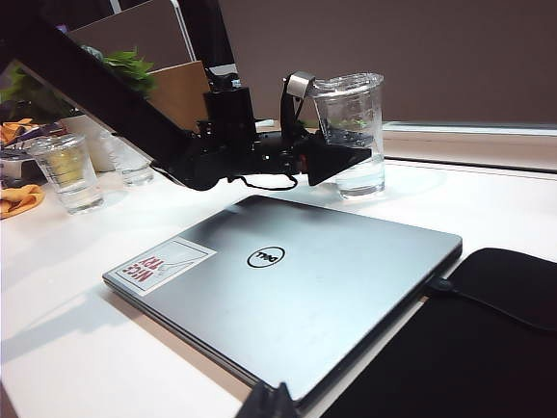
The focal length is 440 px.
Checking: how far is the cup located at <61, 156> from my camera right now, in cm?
72.9 centimetres
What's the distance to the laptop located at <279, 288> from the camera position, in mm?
400 millimetres
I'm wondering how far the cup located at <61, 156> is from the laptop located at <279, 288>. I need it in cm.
53.7 centimetres
